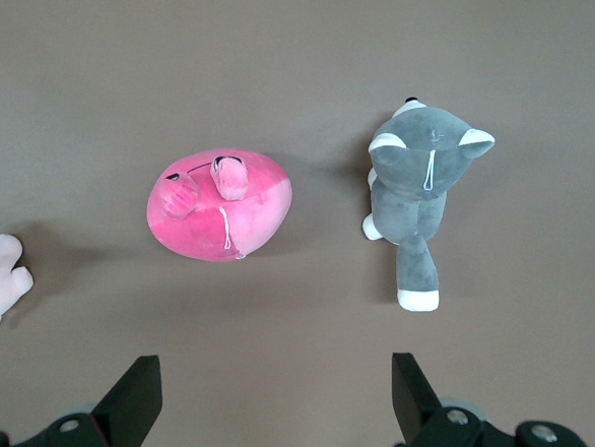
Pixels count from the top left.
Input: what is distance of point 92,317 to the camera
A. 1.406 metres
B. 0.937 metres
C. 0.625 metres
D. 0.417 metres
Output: C
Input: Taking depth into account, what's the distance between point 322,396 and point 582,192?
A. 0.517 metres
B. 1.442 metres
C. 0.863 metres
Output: A
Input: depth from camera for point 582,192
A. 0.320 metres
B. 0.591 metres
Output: B
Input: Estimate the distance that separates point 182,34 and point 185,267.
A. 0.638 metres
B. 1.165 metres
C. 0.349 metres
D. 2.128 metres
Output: C
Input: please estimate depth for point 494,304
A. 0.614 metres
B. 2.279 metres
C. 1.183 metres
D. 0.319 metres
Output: A
